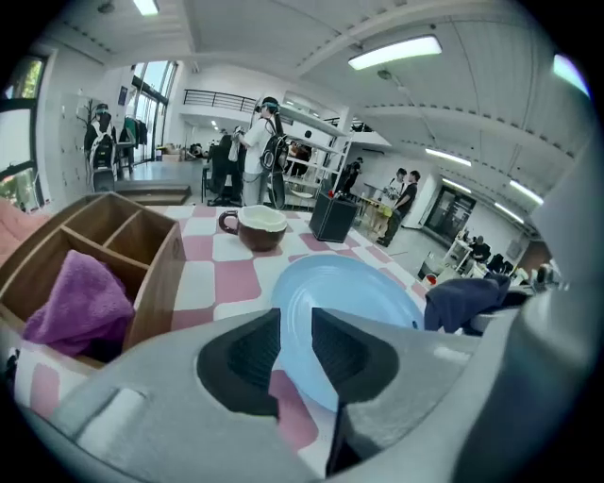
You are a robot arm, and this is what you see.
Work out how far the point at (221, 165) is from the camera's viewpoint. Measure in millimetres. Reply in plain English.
In camera coordinates, the point at (221, 165) has a depth of 1532 mm.

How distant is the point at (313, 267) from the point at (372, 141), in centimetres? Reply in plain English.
Between the point at (372, 141) and the point at (313, 267), the distance is 561.3 cm.

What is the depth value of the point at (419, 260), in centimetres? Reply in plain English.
The estimated depth of the point at (419, 260) from the camera is 237.9 cm.

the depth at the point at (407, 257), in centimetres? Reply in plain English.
The point at (407, 257) appears at a camera distance of 239.1 cm.

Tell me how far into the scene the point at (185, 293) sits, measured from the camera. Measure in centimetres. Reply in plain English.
The point at (185, 293) sits 15.6 cm from the camera.

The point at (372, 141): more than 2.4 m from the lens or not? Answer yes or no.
yes

